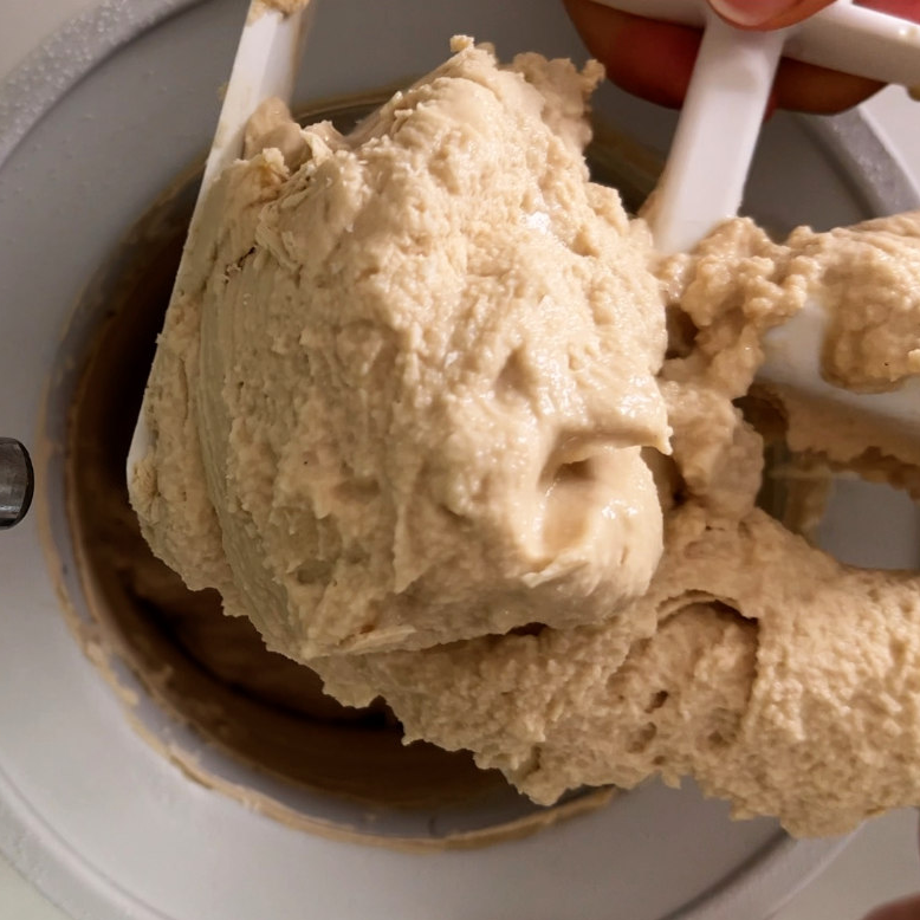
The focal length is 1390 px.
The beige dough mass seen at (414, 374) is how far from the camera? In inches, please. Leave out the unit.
8.4
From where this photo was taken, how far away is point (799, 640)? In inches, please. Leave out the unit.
10.0
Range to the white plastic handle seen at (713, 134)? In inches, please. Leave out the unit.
10.7
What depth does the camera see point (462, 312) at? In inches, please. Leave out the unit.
8.6
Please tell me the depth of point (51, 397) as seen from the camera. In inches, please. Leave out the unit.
11.9
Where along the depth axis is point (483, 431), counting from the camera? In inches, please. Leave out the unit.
8.3
